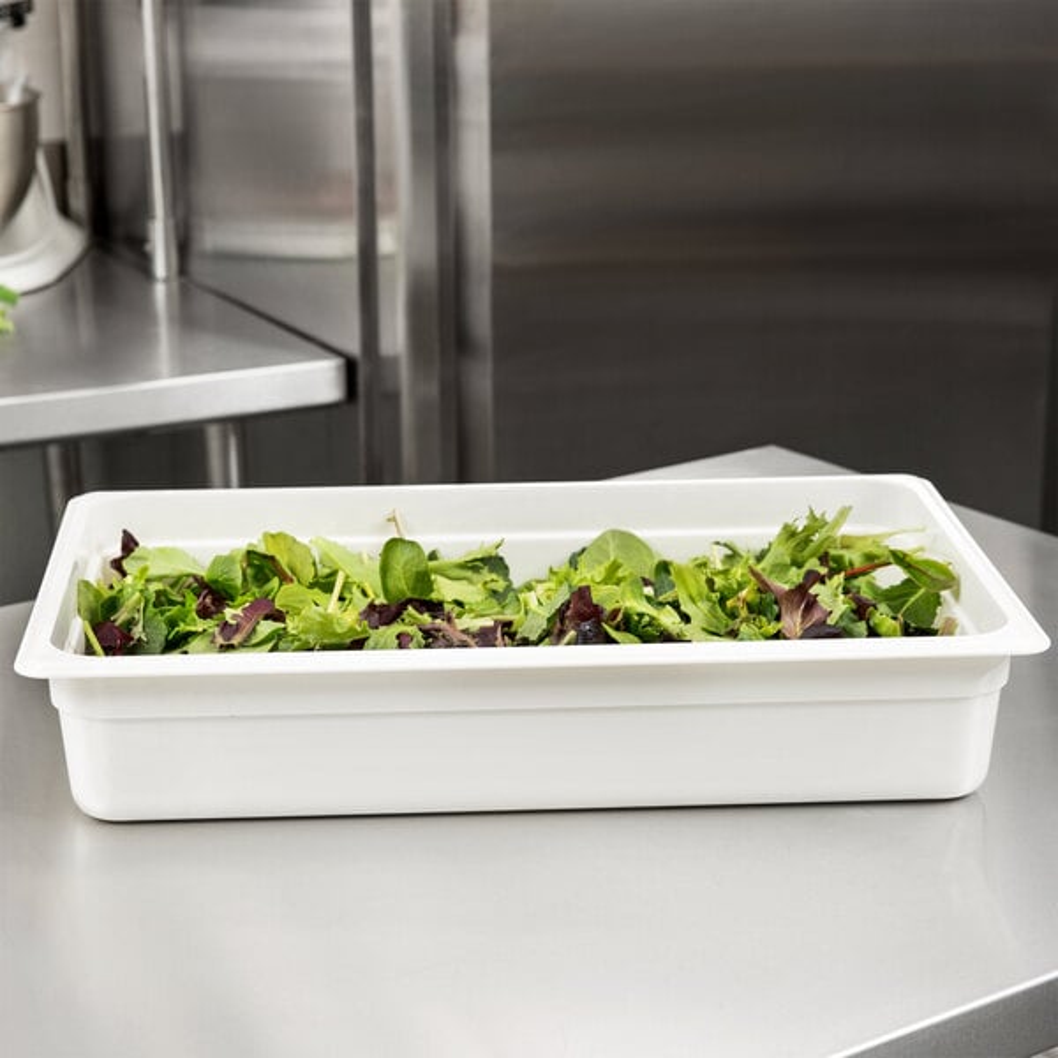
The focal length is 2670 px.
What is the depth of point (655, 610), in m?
1.431
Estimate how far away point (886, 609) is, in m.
1.463
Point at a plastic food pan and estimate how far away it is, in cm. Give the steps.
Pixel: (524, 693)
Edge pixels: (23, 672), (1046, 644)
Size in pixels = sqrt((1046 - 23)^2 + (672 - 644)^2) = 1023 px
Actual size ≈ 53.2 cm
Depth = focal length * actual size / size in pixels = 2670 * 53.2 / 1023 = 138.9 cm
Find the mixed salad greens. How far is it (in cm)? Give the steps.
Pixel: (501, 607)
Edge pixels: (78, 607), (953, 586)
Size in pixels = sqrt((953 - 78)^2 + (607 - 586)^2) = 875 px
Actual size ≈ 48.1 cm
Depth = focal length * actual size / size in pixels = 2670 * 48.1 / 875 = 146.8 cm
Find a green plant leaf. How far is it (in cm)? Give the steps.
Pixel: (619, 552)
Edge pixels: (581, 552), (658, 556)
Size in pixels = sqrt((658 - 581)^2 + (556 - 552)^2) = 77 px
Actual size ≈ 4.5 cm
Depth = focal length * actual size / size in pixels = 2670 * 4.5 / 77 = 156.0 cm
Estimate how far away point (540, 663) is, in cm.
135.0
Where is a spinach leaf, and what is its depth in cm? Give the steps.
Pixel: (404, 570)
Edge pixels: (395, 536), (413, 598)
Size in pixels = sqrt((413 - 395)^2 + (598 - 536)^2) = 65 px
Actual size ≈ 3.5 cm
Depth = focal length * actual size / size in pixels = 2670 * 3.5 / 65 = 143.8 cm
